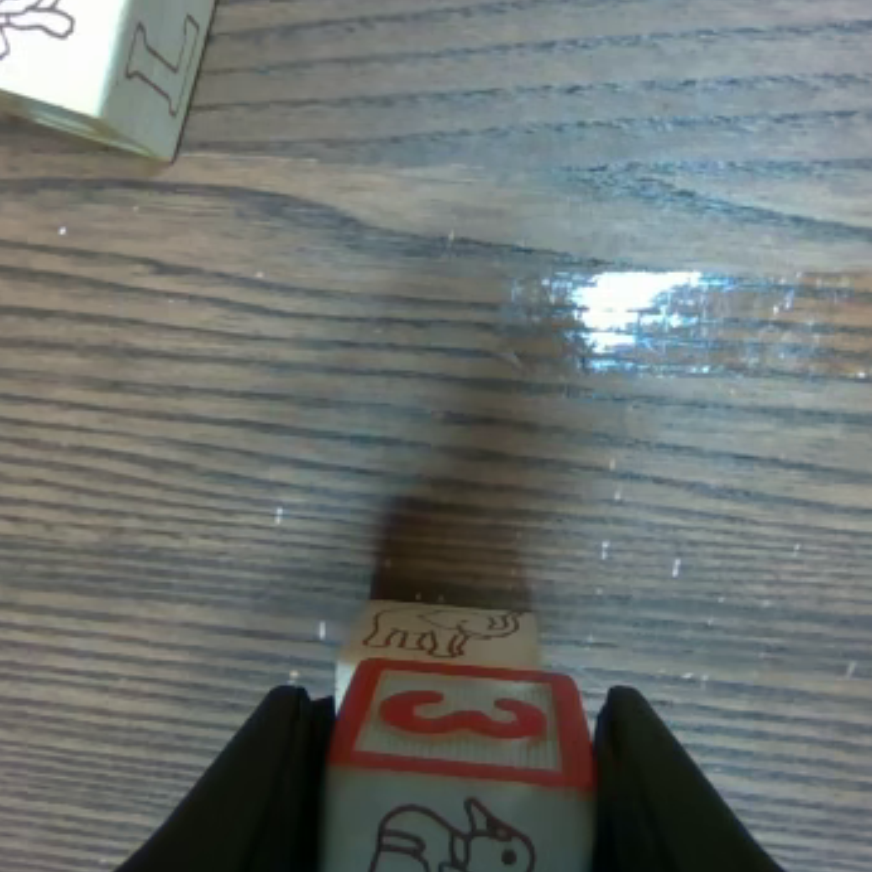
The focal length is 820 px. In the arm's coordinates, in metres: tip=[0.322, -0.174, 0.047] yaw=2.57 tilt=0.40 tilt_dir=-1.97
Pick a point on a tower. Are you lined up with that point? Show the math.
Tower: at (457, 722)
Going straight down, the gripper lands at: (425, 739)
Gap right in the picture ≈ 0.004 m
Gap up in the picture ≈ 0.004 m
Picture right, in the arm's axes = (cos(yaw), sin(yaw)) = (cos(2.57), sin(2.57)) = (-0.841, 0.541)
Picture up, in the arm's axes = (-sin(yaw), cos(yaw)) = (-0.541, -0.841)
Move = gap right × picture right + gap up × picture up = 0.004 × (-0.841, 0.541) + 0.004 × (-0.541, -0.841) = (-0.006, -0.001) m
Target = tip + move = (0.322, -0.174) + (-0.006, -0.001) = (0.316, -0.175) m
Length of the move = √((-0.006)² + (-0.001)²) = 0.006 m
Lined up (within 0.02 m)? 0.006 < 0.02, so yes
